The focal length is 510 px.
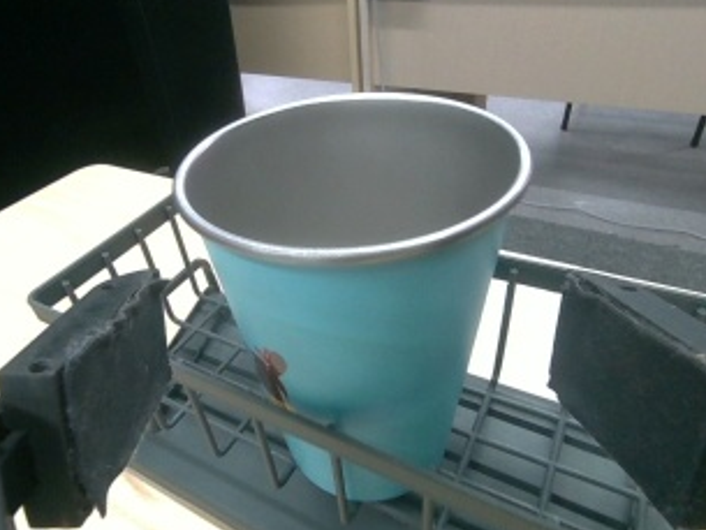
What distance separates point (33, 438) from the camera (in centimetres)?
6.2

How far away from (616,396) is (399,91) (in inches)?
61.27

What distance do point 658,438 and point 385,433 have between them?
77mm

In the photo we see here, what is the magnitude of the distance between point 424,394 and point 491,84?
4.648 feet

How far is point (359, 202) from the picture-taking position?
0.582 feet

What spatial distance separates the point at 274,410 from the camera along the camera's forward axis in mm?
137

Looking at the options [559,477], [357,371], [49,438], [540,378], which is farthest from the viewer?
[540,378]

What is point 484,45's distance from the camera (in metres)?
1.342

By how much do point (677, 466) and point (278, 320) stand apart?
76mm

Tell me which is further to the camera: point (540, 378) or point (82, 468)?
point (540, 378)

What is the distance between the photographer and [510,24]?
128.3 cm

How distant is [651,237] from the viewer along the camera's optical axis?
1.433m

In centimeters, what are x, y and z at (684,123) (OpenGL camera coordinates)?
(122.1, 52.4, -195.4)

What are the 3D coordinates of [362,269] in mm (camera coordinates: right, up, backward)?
(2, -1, -99)

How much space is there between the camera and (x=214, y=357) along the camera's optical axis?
24.8cm

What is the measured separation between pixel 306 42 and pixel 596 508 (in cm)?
164.4

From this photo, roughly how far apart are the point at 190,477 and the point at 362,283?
163mm

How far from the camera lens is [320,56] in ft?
5.269

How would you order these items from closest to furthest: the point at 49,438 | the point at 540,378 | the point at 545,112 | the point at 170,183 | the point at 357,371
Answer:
the point at 49,438
the point at 357,371
the point at 540,378
the point at 170,183
the point at 545,112

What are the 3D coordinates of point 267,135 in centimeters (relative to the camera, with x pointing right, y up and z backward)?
(-2.7, 4.1, -15.8)

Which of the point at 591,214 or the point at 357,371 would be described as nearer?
the point at 357,371

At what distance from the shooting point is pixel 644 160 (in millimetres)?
1761

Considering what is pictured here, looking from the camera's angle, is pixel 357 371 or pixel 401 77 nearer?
pixel 357 371
